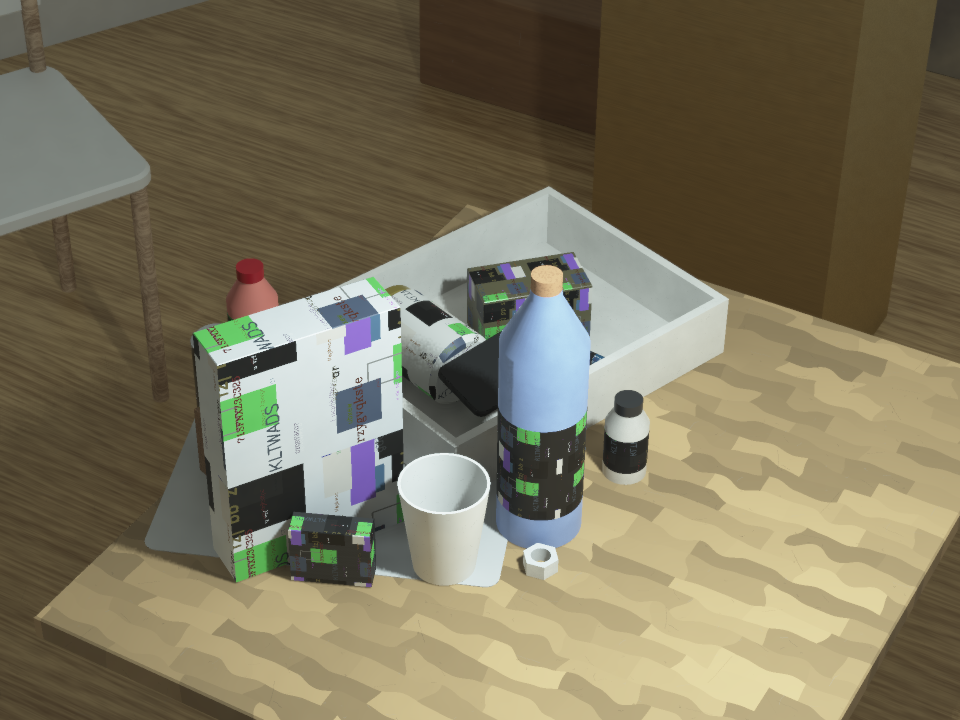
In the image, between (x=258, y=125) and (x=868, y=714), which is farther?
(x=258, y=125)

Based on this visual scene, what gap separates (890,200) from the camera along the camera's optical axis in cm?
349.4

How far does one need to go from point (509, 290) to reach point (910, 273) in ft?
5.665

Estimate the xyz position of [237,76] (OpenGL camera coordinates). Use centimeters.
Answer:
(-51.7, 60.5, -440.8)

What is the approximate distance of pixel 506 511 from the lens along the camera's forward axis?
208.3 cm

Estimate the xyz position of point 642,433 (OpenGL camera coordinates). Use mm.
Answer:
(168, -76, -2139)

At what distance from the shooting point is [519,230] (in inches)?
97.39

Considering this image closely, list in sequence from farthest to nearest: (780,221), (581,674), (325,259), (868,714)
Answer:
1. (325,259)
2. (780,221)
3. (868,714)
4. (581,674)

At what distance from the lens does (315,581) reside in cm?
205.2

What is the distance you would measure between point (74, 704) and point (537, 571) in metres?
1.167

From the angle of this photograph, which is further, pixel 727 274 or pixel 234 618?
pixel 727 274

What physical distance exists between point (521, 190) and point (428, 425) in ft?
6.500

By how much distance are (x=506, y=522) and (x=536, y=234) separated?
0.517 m

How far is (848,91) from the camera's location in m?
3.083

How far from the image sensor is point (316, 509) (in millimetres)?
2051

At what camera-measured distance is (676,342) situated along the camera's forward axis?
2.282 m

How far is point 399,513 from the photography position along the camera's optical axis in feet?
6.938

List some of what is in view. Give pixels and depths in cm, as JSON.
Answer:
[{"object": "nut", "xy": [540, 555], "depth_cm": 207.8}, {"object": "bottle", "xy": [626, 439], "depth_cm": 213.7}]
